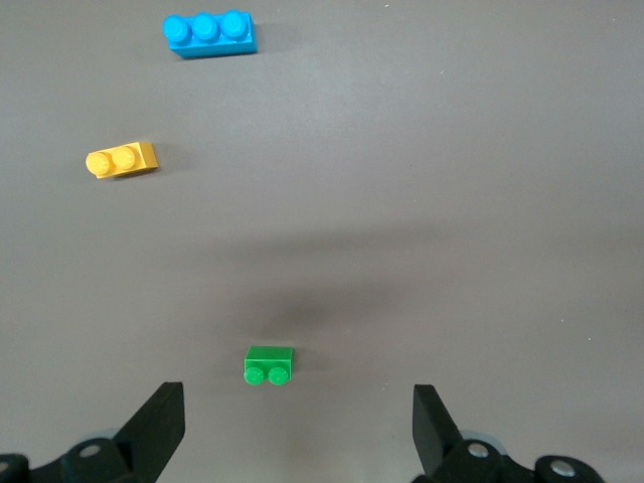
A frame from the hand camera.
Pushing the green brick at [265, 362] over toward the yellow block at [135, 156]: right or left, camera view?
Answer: left
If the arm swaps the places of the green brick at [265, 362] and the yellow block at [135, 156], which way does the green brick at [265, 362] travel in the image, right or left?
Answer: left
